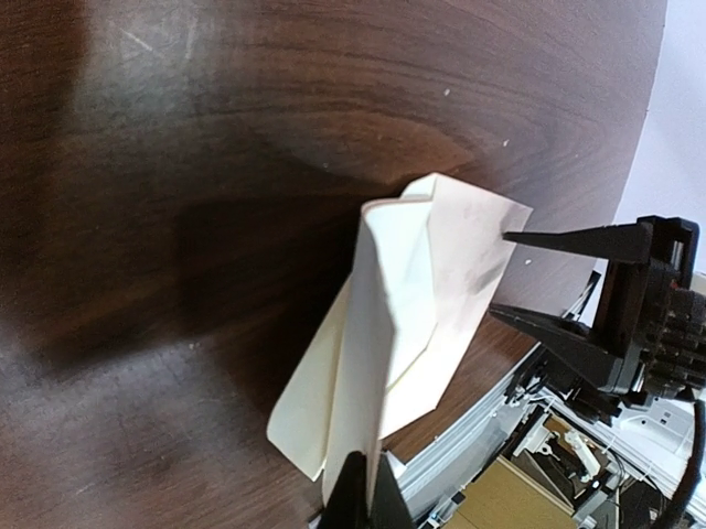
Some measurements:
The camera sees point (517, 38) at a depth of 12.5 centimeters.
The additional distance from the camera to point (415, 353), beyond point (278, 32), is 12.3 centimeters.
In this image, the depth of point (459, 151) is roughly 13.5 centimeters.
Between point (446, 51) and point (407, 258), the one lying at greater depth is point (407, 258).
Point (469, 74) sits 11.7 centimeters from the camera.
